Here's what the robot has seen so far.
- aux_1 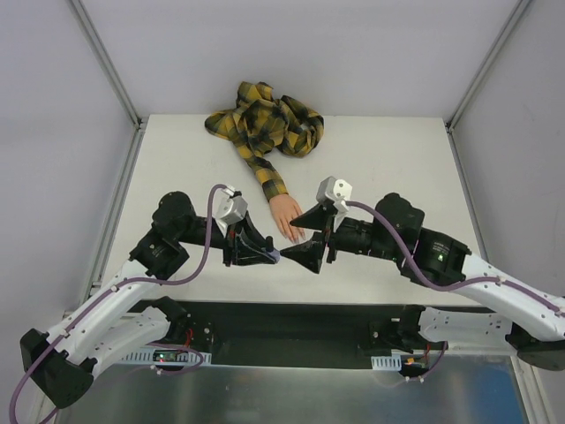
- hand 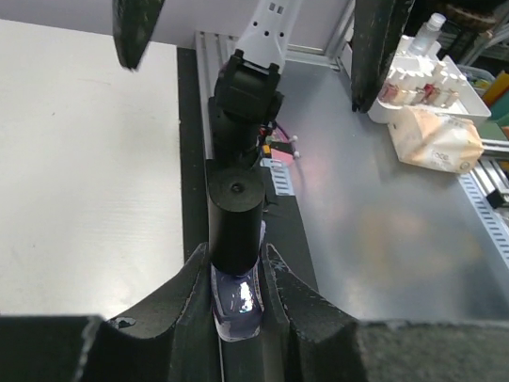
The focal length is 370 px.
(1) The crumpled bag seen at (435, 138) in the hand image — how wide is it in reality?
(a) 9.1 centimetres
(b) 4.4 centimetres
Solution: a
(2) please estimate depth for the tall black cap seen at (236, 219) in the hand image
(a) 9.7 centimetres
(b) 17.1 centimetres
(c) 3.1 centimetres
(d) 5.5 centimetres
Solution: a
